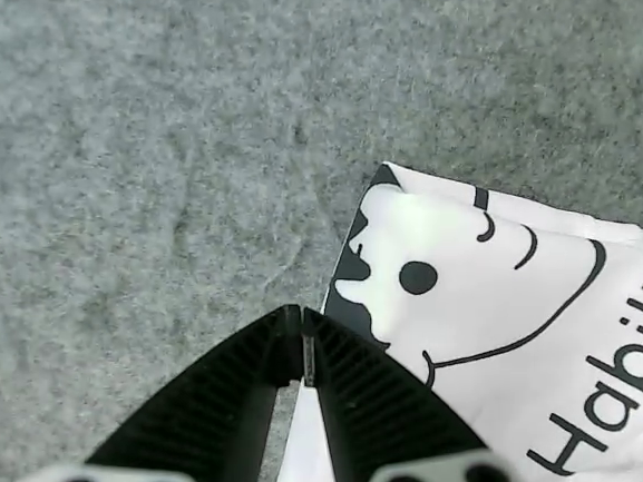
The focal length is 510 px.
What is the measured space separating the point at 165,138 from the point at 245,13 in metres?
0.04

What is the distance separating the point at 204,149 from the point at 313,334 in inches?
2.86

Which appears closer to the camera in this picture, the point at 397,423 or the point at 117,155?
the point at 397,423

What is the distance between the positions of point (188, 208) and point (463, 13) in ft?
0.34

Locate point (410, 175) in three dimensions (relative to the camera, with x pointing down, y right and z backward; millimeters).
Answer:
(-21, 28, -160)

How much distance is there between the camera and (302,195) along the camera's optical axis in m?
0.16

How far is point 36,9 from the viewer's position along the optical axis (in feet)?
0.49

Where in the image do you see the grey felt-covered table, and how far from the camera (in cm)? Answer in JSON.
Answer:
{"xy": [145, 144], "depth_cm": 15.8}

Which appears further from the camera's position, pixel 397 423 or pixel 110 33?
pixel 110 33

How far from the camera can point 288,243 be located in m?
0.17

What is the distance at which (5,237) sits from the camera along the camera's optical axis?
0.16m

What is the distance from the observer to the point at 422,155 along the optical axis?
16.2 cm

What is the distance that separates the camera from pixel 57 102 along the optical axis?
15.3 cm

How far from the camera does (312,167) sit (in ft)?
0.53

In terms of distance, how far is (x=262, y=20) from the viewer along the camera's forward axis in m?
0.15

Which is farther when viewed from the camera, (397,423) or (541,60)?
(541,60)

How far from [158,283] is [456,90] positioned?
113 mm

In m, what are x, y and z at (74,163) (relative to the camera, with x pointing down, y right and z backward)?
(-0.024, -0.076, -0.157)
